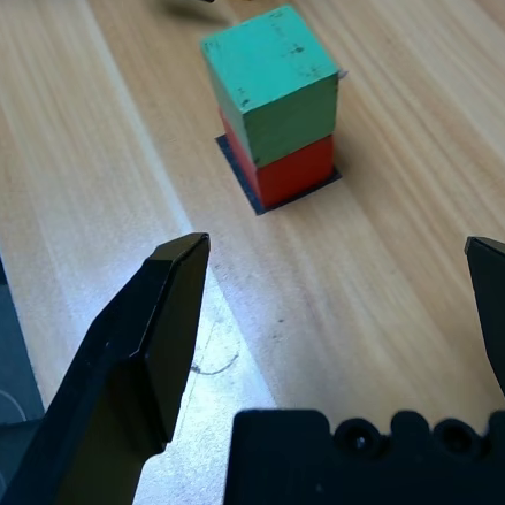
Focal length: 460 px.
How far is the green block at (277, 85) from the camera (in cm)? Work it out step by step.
True size ≈ 5.5 cm
Edges: (247, 20), (306, 145)
Size in the image = √((306 − 247)² + (145 − 20)²) = 138 px
Distance = focal length × true size / size in the image = 460 × 5.5 / 138 = 18.3 cm
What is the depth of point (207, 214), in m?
0.23
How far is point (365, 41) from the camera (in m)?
0.28
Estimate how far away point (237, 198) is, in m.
0.24
